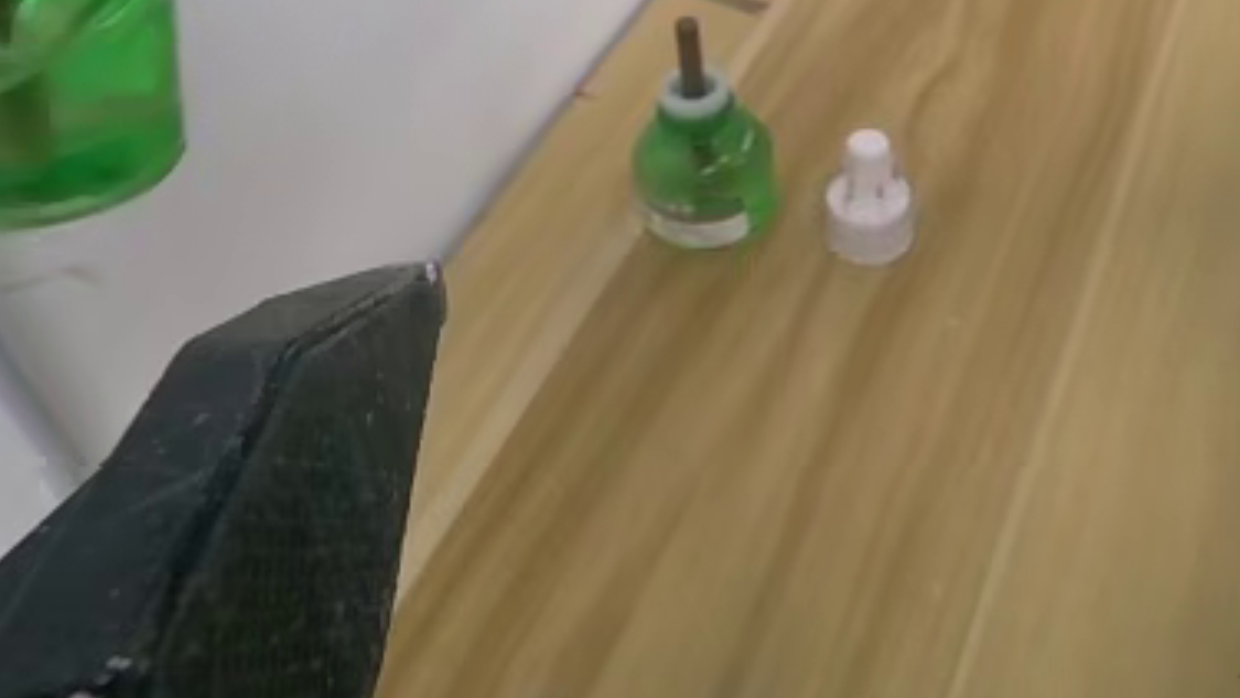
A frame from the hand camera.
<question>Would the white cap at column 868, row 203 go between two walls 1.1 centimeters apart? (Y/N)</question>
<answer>N</answer>
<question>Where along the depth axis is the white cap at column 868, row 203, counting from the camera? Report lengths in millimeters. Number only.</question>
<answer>411</answer>
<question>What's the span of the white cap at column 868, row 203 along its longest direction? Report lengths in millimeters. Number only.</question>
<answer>44</answer>
